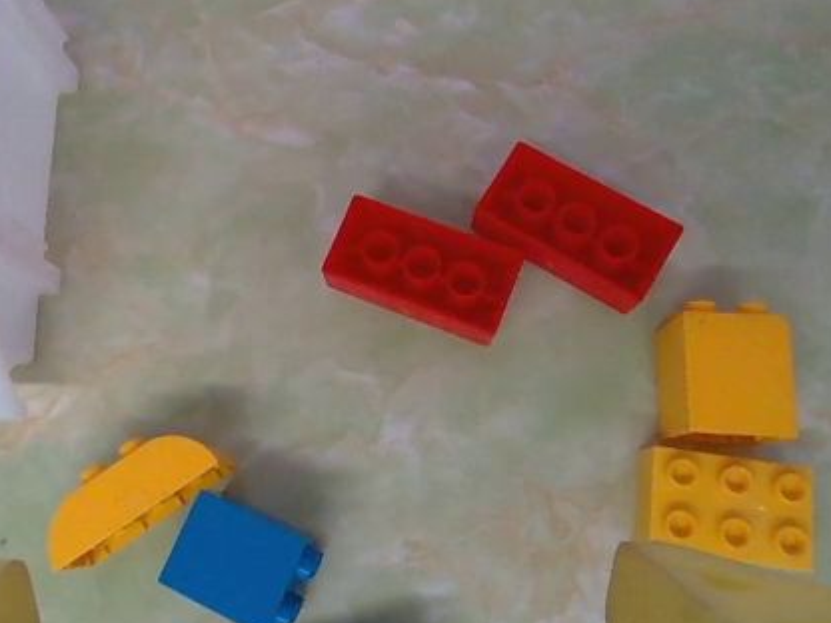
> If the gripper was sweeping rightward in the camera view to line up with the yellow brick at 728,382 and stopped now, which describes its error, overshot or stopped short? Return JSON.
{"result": "stopped short"}
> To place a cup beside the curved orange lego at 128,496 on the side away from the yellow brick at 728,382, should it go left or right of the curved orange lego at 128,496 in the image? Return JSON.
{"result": "left"}
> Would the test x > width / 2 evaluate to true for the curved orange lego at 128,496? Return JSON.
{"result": "no"}
